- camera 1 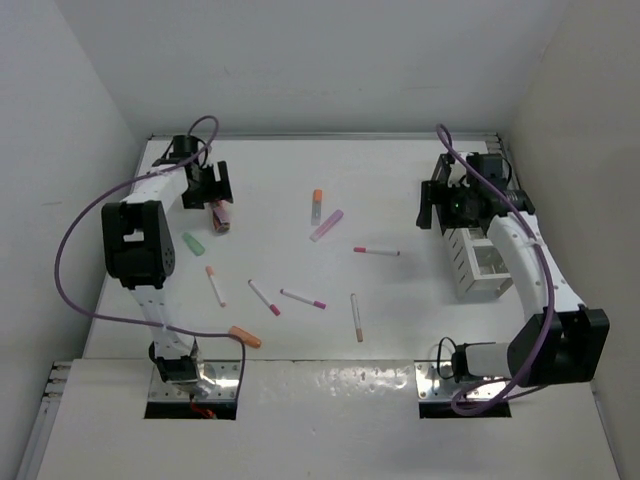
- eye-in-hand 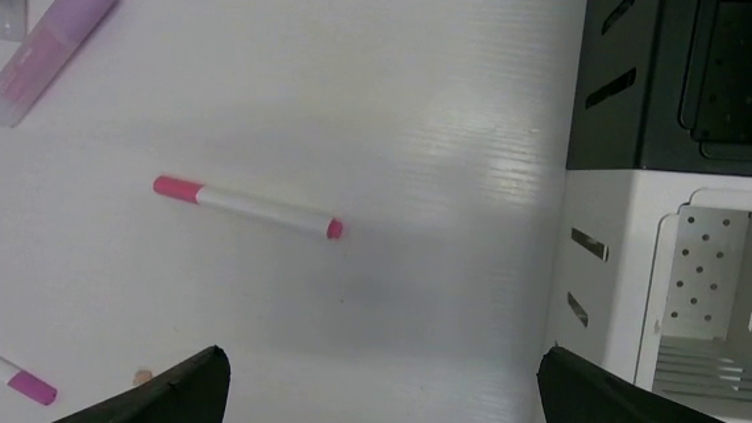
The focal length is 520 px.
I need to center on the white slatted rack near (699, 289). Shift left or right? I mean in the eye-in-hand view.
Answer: Right.
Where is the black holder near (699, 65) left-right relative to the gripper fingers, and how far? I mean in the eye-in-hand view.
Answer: 4.0 inches right.
